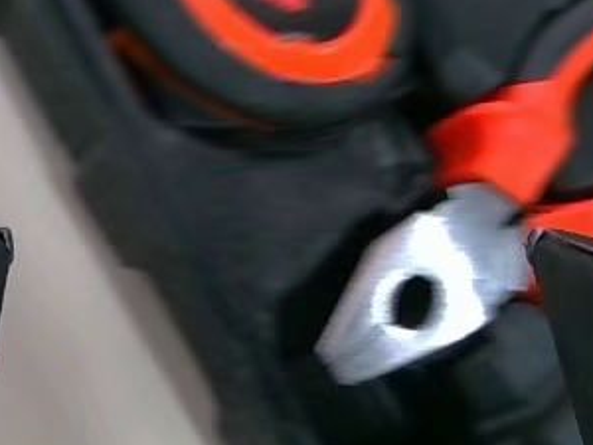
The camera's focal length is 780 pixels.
1. What is the direct line distance between the spot at column 402, row 333 and the pliers at column 501, row 143 in centimetres?
4.5
2. The pliers at column 501, row 143 is further than the spot at column 402, row 333 by how much in centimetres?
2.3
3. Give me the depth of the spot at column 356, row 163. I need it in centimetres.
13.4
4. Report the depth value at the spot at column 89, row 260. I need it in centimetres.
12.7
